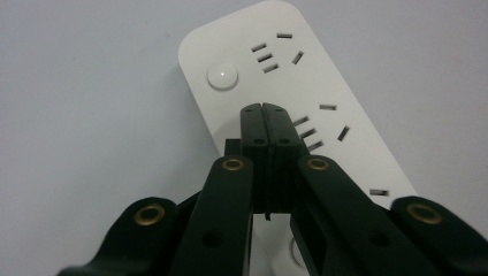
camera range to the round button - 11.7 cm.
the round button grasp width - 1.4 cm.
